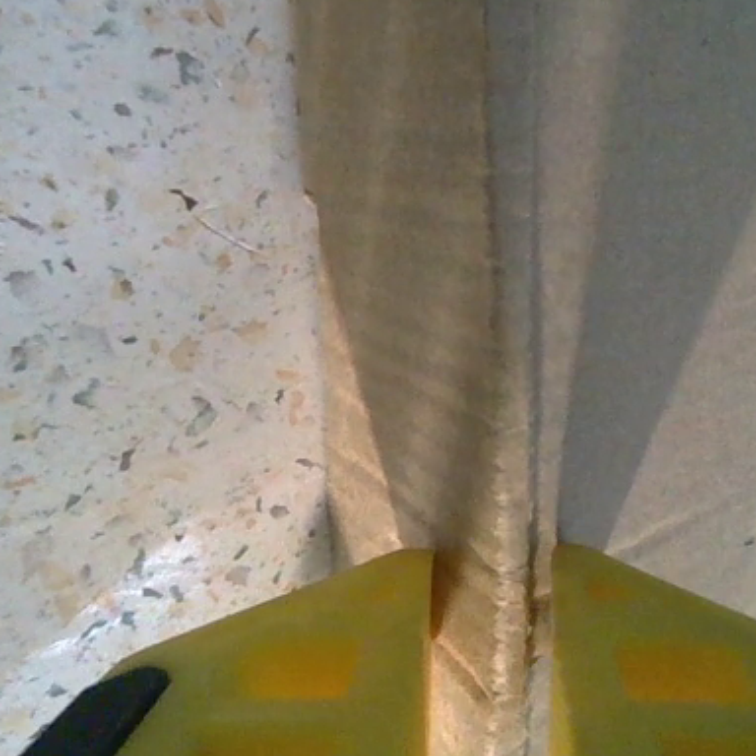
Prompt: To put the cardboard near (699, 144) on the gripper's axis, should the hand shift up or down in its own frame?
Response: Up

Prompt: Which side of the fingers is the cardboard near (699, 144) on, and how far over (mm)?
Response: Right by 31 mm

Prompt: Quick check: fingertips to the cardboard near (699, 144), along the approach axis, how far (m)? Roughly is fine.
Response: About 0.04 m

